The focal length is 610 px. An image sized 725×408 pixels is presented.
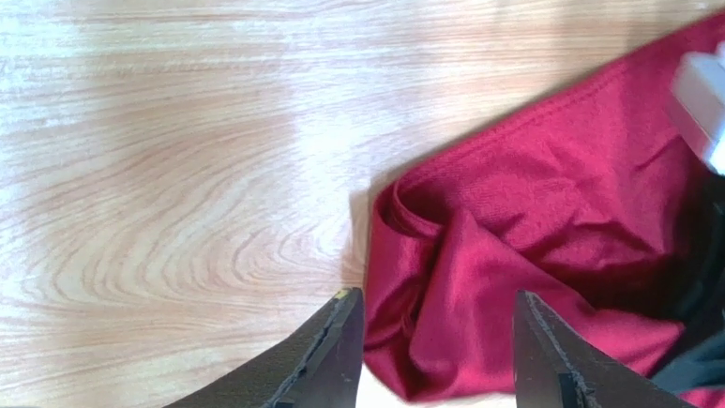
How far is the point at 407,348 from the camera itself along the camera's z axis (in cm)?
24.4

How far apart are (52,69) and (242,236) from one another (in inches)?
2.88

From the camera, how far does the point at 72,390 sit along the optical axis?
209 millimetres

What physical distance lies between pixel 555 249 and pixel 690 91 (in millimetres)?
91

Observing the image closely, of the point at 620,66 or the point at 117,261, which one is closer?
the point at 117,261

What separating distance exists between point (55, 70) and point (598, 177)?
0.672ft

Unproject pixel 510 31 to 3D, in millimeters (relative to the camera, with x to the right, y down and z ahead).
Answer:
(55, -64, 224)

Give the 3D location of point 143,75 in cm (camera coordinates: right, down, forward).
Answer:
(-6.2, -3.7, 18.6)

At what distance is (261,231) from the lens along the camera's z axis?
0.705 feet

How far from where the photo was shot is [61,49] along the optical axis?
177mm

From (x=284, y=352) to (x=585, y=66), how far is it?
0.191m

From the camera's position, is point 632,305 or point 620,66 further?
point 632,305

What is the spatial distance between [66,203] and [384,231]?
101mm

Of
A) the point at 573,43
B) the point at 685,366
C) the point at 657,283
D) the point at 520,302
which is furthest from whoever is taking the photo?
the point at 657,283

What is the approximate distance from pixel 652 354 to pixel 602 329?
0.030 metres

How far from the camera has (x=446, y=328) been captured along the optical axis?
240 millimetres

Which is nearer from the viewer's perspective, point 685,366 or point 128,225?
point 128,225

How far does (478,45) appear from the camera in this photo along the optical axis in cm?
22.1

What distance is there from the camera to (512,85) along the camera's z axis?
0.232 metres

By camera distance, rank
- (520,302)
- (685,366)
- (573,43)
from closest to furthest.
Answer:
1. (520,302)
2. (573,43)
3. (685,366)

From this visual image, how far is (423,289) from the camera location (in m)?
0.240

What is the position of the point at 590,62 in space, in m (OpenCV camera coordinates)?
(0.093, -0.058, 0.241)

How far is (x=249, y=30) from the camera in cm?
19.2
